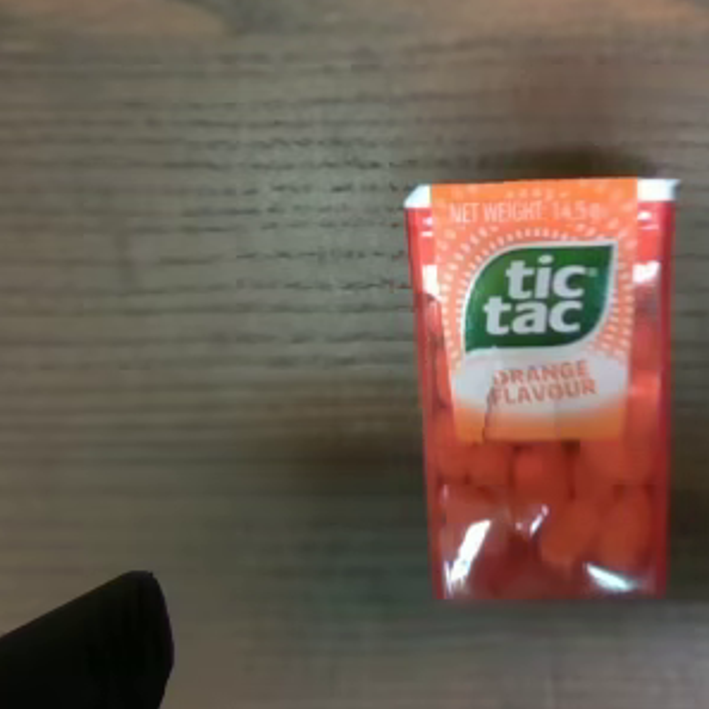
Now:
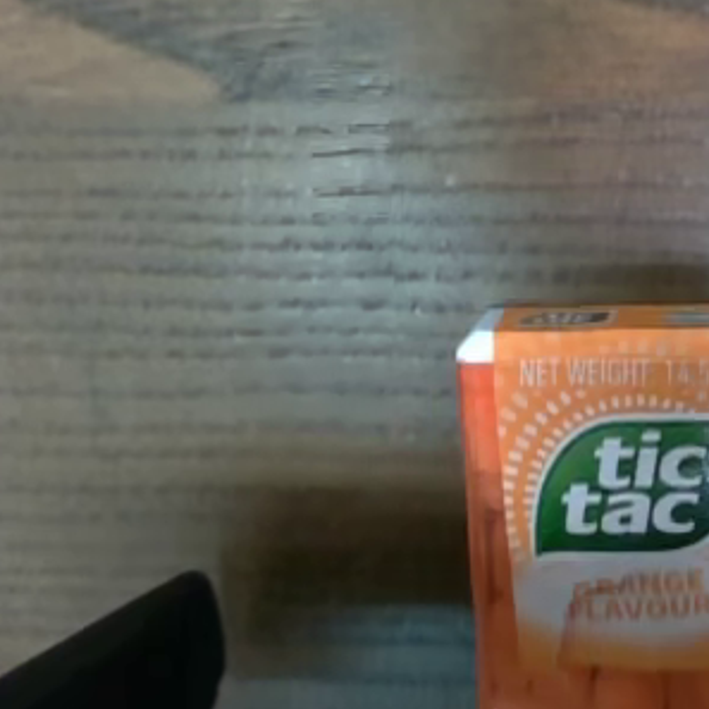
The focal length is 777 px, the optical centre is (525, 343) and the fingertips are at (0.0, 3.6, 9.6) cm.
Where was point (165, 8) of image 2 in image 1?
out of view
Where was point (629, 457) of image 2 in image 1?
[530, 275]
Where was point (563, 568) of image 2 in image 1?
[485, 362]
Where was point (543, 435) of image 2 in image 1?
[468, 260]
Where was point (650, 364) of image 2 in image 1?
[542, 204]
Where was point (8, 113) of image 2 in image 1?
[60, 45]
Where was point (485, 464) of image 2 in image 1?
[427, 286]
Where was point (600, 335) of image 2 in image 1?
[506, 185]
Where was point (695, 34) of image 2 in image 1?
out of view
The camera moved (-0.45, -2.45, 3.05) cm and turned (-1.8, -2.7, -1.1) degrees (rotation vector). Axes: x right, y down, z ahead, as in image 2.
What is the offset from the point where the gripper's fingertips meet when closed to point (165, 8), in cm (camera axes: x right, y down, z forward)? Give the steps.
Same point in image 1: out of view, so can't triangulate
Depth ≈ 8.8 cm
Right of the camera = (x − centre x) × depth / focal length = (165 − 525) × 8.8 / 777 = -4.1 cm
Down from the camera = (y − centre y) × depth / focal length = (8 − 343) × 8.8 / 777 = -3.8 cm
From the fingertips = (right, down, depth) − fingertips = (-4.1, -3.8, 8.8) − (0.0, 3.6, 9.6) = (-4.1, -7.4, -0.8) cm
Between the fingers? no
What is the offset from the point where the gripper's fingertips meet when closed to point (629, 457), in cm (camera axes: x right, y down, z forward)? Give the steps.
Same point in image 1: (530, 275)
Lens distortion: small
Corrected for the turn = (530, 275) rotated by (1.8, 2.7, 1.1) degrees = (568, 251)
Parallax in y = 251 − 457 = -206 px
Pixels from centre = 251 − 343 = -92 px
Depth = (focal length × move down − pixels from centre × move ahead) / parallax = (777 × (-2.45) − (-92) × 3.05) / (-206) = (-1903.65 − (-280.6)) / (-206) = -1623.05 / (-206) = 7.9 cm
Right of the camera = (x − centre x) × depth / focal length = (629 − 525) × 7.9 / 777 = 1.1 cm
Down from the camera = (y − centre y) × depth / focal length = (457 − 343) × 7.9 / 777 = 1.2 cm
From the fingertips = (right, down, depth) − fingertips = (1.1, 1.2, 7.9) − (0.0, 3.6, 9.6) = (1.1, -2.4, -1.7) cm
Between the fingers? no
